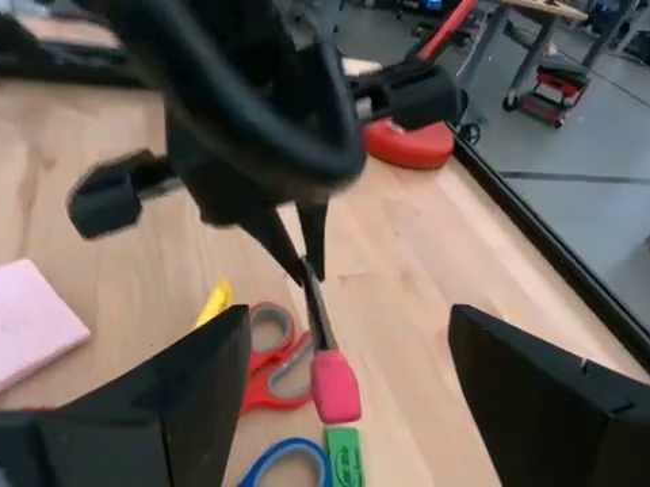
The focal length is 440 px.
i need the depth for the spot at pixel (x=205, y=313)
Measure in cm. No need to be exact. ~30 centimetres.
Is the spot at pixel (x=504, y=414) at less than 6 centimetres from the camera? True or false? False.
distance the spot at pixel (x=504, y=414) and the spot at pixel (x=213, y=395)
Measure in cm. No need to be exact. ~5 centimetres.
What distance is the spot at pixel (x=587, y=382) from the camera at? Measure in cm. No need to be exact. ~7 centimetres.
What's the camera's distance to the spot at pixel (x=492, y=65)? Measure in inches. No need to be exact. ~145 inches.
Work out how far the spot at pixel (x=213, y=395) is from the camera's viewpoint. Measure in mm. ~75 millimetres.
